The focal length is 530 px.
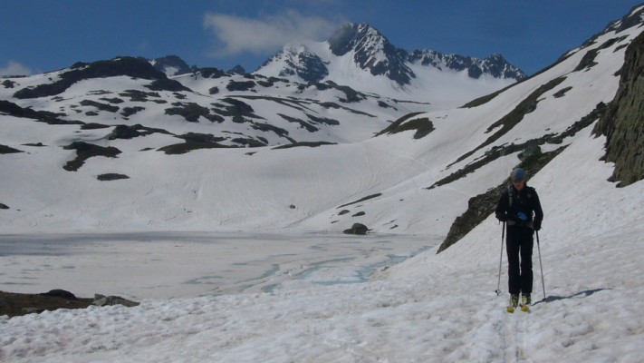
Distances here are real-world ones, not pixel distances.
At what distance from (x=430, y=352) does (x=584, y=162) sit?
2124cm

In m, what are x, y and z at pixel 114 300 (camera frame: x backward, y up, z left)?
(-17.00, -3.84, 6.69)

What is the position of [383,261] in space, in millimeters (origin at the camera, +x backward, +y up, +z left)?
(-34438, -5240, -4027)

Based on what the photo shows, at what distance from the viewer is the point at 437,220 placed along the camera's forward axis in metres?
58.2

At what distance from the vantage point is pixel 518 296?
31.4 feet

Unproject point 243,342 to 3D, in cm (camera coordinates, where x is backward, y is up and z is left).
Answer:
(-954, -291, 143)

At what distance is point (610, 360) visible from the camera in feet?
19.5

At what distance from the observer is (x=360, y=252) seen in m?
41.0

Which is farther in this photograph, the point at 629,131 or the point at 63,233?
the point at 63,233

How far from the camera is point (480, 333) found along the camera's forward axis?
8.01 metres

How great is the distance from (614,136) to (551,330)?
19325 mm

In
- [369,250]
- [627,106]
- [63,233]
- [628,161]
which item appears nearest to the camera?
[628,161]

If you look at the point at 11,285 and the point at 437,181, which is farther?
the point at 437,181

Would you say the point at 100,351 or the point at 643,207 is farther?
the point at 643,207

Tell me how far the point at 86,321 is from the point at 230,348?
466 centimetres

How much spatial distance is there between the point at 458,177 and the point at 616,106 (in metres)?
41.7

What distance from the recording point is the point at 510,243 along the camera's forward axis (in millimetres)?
9891

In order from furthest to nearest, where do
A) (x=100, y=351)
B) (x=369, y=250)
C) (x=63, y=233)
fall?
(x=63, y=233)
(x=369, y=250)
(x=100, y=351)

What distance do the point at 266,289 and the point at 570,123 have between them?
51728 mm

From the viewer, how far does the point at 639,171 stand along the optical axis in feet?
62.0

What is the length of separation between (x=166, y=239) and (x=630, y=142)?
151ft

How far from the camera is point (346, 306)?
37.5 feet

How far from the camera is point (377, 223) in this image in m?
65.2
